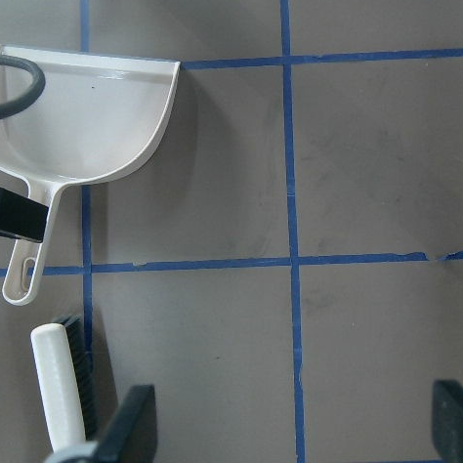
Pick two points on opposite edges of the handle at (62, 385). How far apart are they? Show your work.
Actual size: about 3.6 cm
Edges: (40, 389), (75, 383)
Size in the image = sqrt((75 - 40)^2 + (389 - 383)^2) = 36 px
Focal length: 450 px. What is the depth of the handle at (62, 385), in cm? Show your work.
Depth = focal length * actual size / size in the image = 450 * 3.6 / 36 = 45.0 cm
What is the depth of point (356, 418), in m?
0.519
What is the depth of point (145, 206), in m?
0.533
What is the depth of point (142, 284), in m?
0.530
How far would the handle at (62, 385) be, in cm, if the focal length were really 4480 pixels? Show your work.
Depth = focal length * actual size / size in the image = 4480 * 3.6 / 36 = 448.0 cm
